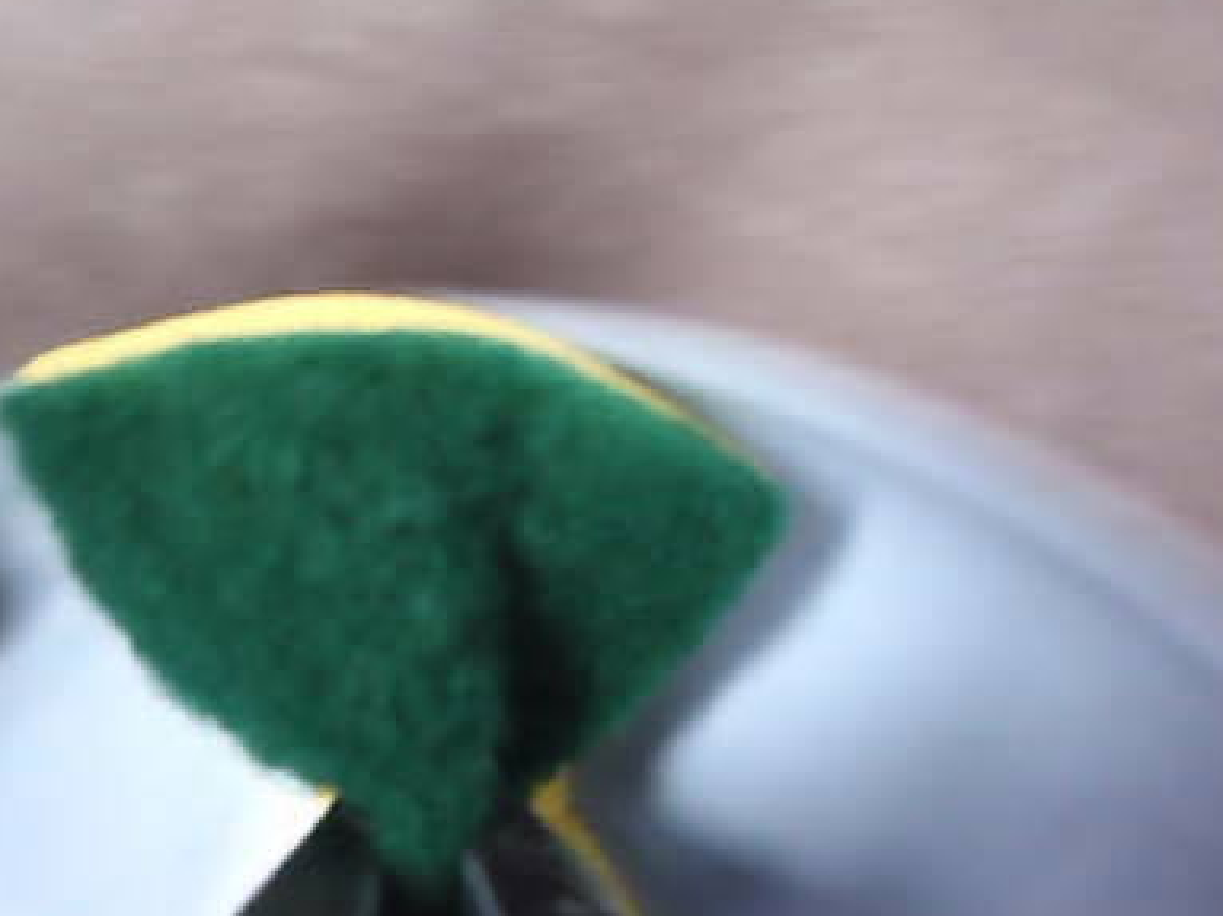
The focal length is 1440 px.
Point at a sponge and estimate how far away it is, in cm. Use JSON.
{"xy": [400, 534], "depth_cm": 12.8}
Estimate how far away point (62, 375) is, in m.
0.15
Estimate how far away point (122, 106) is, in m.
0.35
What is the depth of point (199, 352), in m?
0.14
